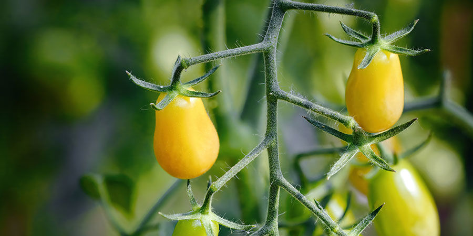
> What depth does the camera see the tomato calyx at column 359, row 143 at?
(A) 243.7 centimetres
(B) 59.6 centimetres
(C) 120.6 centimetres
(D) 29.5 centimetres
(D) 29.5 centimetres
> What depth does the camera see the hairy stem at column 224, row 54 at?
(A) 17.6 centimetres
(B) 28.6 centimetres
(B) 28.6 centimetres
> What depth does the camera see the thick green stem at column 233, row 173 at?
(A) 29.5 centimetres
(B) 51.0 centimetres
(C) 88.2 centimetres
(A) 29.5 centimetres
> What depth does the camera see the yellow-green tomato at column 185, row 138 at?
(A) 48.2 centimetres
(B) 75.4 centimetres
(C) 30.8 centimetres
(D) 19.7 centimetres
(C) 30.8 centimetres
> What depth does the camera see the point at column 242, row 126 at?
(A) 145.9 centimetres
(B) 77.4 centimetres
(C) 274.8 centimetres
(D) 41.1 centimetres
(D) 41.1 centimetres
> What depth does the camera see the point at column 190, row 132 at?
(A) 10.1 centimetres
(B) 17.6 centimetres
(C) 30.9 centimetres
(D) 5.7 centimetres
(C) 30.9 centimetres
